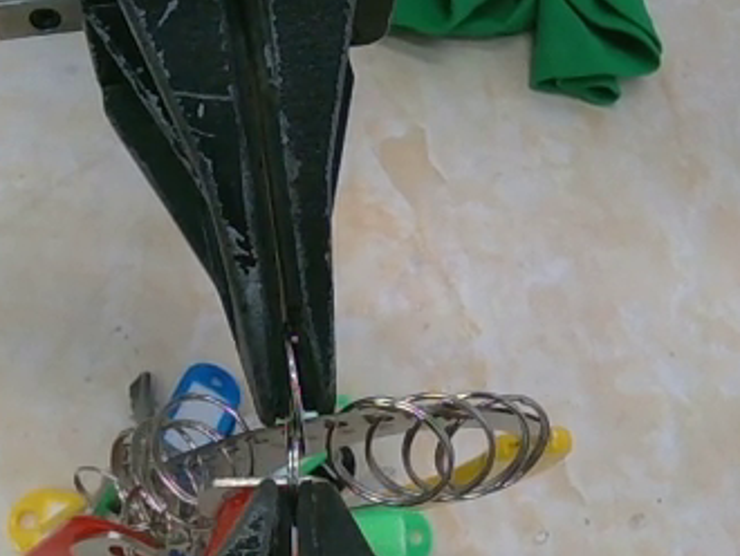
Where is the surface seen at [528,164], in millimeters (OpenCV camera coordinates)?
(72, -51, 417)

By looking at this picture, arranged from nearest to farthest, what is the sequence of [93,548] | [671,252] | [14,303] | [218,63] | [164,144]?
[218,63] → [164,144] → [93,548] → [14,303] → [671,252]

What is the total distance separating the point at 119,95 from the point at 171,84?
52 millimetres

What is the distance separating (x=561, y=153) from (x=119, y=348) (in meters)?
0.232

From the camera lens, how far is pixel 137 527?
18.5cm

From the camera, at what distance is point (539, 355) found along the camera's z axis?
0.370 meters

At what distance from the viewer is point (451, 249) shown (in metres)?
0.378

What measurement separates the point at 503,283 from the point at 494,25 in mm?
129

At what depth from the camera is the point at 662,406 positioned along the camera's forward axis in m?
0.383

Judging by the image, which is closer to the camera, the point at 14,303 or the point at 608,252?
the point at 14,303

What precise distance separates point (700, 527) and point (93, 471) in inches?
9.71

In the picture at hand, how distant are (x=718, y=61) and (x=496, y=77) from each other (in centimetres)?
15.2

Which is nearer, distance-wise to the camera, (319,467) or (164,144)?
(319,467)

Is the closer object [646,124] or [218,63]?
[218,63]

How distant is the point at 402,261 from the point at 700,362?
0.148m

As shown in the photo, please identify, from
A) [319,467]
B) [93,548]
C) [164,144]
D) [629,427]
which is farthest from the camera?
[629,427]

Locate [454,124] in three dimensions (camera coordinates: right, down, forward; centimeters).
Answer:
(3.7, -6.8, 41.0)

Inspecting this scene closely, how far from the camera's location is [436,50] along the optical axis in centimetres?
42.7

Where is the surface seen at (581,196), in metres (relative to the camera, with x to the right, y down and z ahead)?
(0.098, -0.037, 0.421)

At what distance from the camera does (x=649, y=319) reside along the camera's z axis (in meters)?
0.402

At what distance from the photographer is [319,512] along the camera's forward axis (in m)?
0.123

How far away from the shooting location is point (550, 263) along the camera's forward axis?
1.295ft

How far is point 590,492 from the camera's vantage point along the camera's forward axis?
349mm
